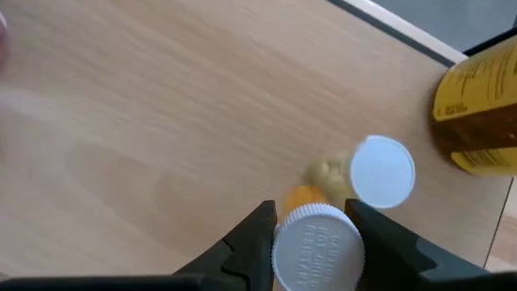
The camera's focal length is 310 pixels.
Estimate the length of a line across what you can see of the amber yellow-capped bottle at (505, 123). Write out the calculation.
Real size ≈ 6.7 cm
Edge pixels: (505, 40), (505, 175)
Size in pixels = 175 - 40 = 135 px
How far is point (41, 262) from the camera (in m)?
0.141
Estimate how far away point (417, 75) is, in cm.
17.5
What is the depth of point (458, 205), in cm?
17.5
